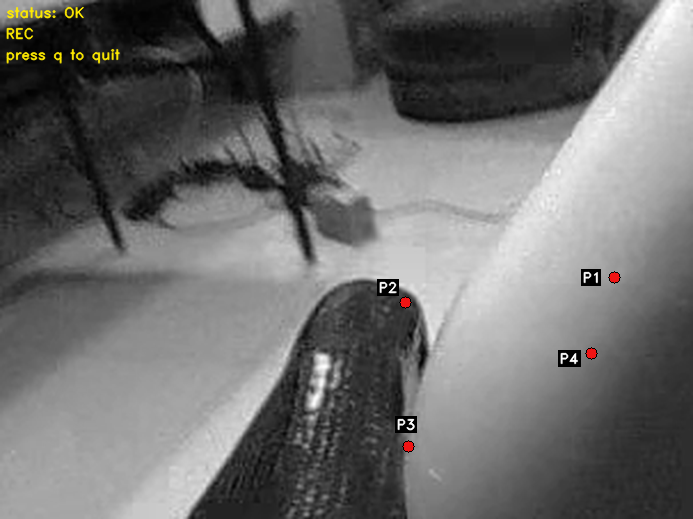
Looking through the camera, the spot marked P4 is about 5.5 cm away.
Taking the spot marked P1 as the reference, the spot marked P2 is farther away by 3.2 cm.
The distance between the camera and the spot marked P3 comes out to 6.5 cm.
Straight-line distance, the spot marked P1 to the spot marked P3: 2.0 cm.
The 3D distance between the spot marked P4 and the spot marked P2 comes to 3.3 cm.
